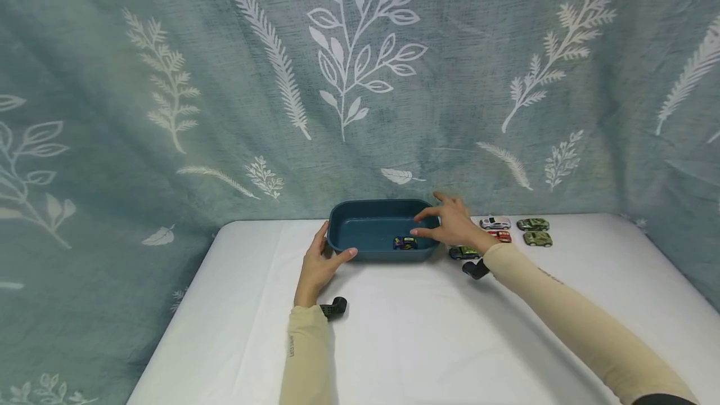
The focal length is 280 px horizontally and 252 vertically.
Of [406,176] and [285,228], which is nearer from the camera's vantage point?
[406,176]

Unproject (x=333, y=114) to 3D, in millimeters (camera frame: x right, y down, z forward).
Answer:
(-31, -167, 481)

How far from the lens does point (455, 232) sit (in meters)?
0.49

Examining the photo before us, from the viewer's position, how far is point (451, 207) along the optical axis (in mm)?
547

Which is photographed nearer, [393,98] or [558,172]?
[393,98]

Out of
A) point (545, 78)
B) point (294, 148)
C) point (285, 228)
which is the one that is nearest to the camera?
point (545, 78)

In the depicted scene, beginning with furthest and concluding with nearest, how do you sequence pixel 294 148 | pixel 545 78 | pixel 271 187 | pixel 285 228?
pixel 285 228 → pixel 271 187 → pixel 294 148 → pixel 545 78

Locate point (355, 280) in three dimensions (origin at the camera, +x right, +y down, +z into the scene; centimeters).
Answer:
(0.9, 18.5, 58.8)

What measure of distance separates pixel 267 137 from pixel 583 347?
1.963ft

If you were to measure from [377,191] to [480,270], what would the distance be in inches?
11.28

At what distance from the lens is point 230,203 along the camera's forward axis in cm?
71.0

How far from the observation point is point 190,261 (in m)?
0.65

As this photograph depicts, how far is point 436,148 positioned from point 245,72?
0.37 metres

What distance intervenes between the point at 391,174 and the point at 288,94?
26.7 cm

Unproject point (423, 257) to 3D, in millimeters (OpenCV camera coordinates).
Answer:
(158, 137, 612)

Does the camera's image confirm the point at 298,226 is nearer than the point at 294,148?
No

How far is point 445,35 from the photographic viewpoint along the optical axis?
1.261ft

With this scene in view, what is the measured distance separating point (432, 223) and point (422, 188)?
0.315 feet

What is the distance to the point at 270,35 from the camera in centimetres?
38.8

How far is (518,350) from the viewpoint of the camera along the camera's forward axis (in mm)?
467

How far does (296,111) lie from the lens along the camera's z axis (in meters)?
0.50

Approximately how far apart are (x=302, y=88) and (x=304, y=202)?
1.019 ft

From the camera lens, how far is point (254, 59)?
432 mm
